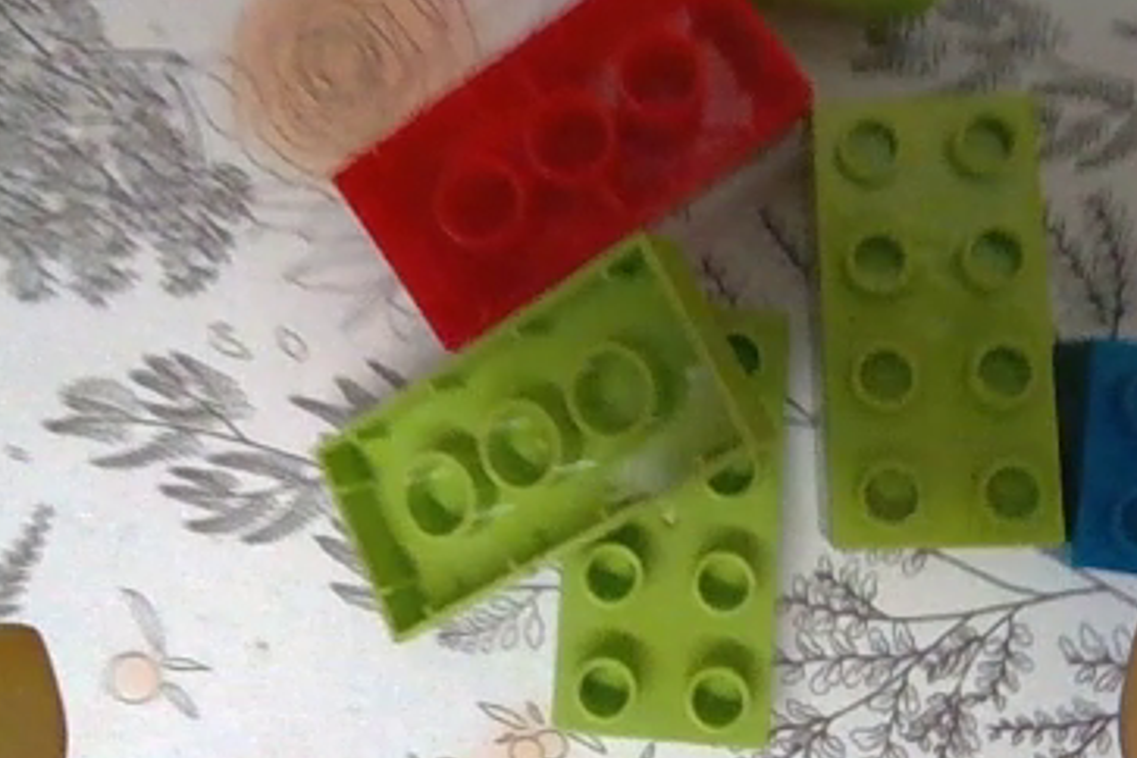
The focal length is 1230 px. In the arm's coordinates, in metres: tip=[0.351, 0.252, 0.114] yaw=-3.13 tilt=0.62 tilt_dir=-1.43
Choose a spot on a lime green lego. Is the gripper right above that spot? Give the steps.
Lime green lego: pixel (928, 192)
Spot straight below the gripper: (644, 565)
Offset right in the picture ≈ 0.042 m
Offset up in the picture ≈ 0.052 m
Picture right, in the arm's axes = (cos(yaw), sin(yaw)) = (cos(-3.13), sin(-3.13)) = (-1.000, -0.012)
Picture up, in the arm's axes = (-sin(yaw), cos(yaw)) = (0.012, -1.000)
Move = offset right · picture right + offset up · picture up = 0.042 · (-1.000, -0.012) + 0.052 · (0.012, -1.000) = (-0.041, -0.053) m
New position = tip + move = (0.351, 0.252) + (-0.041, -0.053) = (0.310, 0.199) m
Length of the move = √((-0.041)² + (-0.053)²) = 0.067 m
Lined up (within 0.02 m)? 0.067 ≥ 0.02, so no
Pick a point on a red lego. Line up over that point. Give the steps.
Red lego: pixel (656, 83)
Spot straight below the gripper: (644, 565)
Offset right in the picture ≈ 0.004 m
Offset up in the picture ≈ 0.069 m
Picture right, in the arm's axes = (cos(yaw), sin(yaw)) = (cos(-3.13), sin(-3.13)) = (-1.000, -0.012)
Picture up, in the arm's axes = (-sin(yaw), cos(yaw)) = (0.012, -1.000)
Move = offset right · picture right + offset up · picture up = 0.004 · (-1.000, -0.012) + 0.069 · (0.012, -1.000) = (-0.003, -0.069) m
New position = tip + move = (0.351, 0.252) + (-0.003, -0.069) = (0.348, 0.183) m
Length of the move = √((-0.003)² + (-0.069)²) = 0.069 m
Lined up already (within 0.02 m)? 0.069 ≥ 0.02, so no
